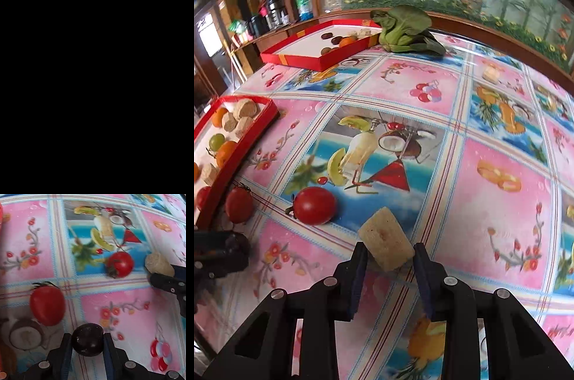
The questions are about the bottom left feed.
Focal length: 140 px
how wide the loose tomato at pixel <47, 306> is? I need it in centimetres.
3.0 cm
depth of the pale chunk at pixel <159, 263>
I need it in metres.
0.156 m
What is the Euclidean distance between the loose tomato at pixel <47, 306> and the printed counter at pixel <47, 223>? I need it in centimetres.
11.4 cm
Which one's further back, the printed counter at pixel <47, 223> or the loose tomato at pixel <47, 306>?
the printed counter
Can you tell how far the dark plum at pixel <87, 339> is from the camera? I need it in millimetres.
109 mm
